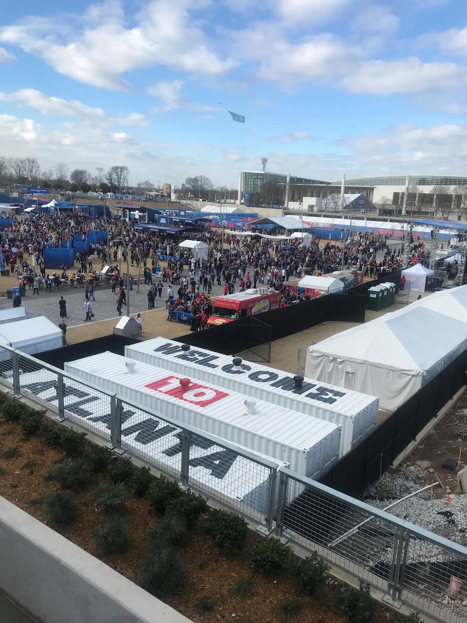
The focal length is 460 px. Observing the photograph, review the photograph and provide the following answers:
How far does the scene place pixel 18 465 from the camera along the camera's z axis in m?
7.27

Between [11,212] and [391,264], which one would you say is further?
[11,212]

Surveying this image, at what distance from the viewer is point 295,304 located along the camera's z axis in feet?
81.8

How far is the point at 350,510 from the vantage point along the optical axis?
5.54 meters

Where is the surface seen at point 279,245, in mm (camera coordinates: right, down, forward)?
(5702, -8247, 57844)

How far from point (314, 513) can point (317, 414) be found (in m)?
5.89

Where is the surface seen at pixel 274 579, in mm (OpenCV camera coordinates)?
(464, 3042, 5250)

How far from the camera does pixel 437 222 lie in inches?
2055

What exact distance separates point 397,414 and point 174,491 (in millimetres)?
7395

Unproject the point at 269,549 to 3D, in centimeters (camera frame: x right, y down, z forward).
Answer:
(41, 275, 534)

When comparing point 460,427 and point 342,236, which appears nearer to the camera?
point 460,427

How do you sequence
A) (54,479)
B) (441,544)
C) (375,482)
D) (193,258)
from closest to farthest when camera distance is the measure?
(441,544) → (54,479) → (375,482) → (193,258)

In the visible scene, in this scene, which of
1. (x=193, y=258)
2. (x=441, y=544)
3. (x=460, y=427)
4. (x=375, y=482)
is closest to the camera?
(x=441, y=544)

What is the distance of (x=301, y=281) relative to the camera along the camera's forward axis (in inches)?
1222

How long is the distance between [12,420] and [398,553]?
7.00m

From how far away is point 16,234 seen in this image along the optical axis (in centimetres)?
5162

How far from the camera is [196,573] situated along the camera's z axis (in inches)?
210

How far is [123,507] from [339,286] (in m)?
26.8

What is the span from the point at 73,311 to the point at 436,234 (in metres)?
37.2

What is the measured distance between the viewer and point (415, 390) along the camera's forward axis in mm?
15211

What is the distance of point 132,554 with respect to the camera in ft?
18.1

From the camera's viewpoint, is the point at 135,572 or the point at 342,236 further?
the point at 342,236

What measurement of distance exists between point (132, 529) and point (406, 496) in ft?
24.0
